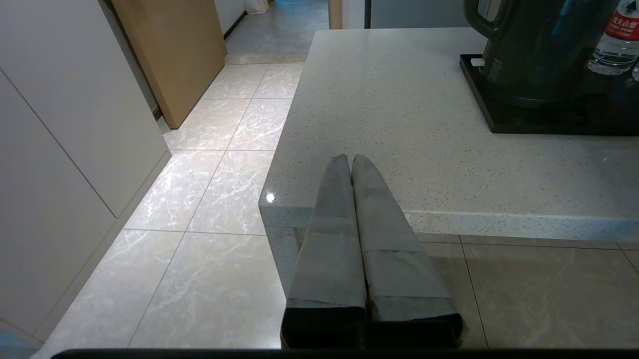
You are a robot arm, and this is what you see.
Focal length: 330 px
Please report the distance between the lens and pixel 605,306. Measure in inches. 43.4
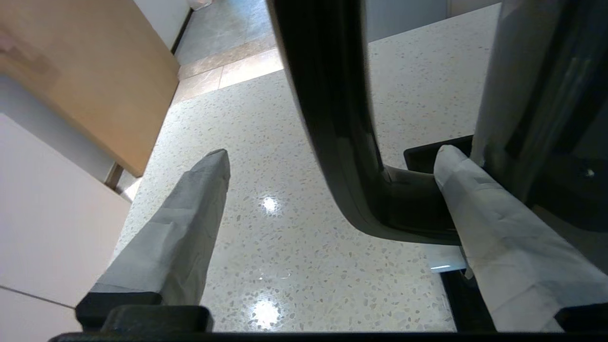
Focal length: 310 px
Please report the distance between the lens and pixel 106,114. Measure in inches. 69.5
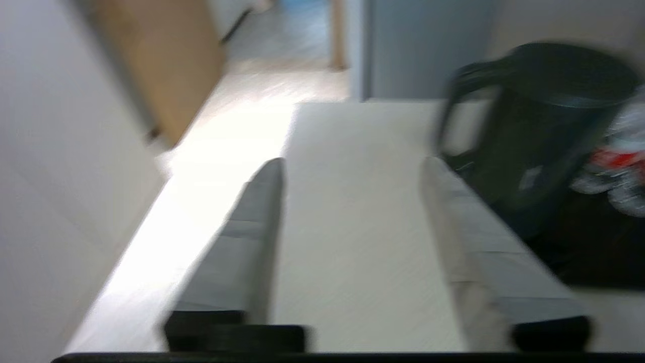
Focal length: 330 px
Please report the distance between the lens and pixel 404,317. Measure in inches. 16.4
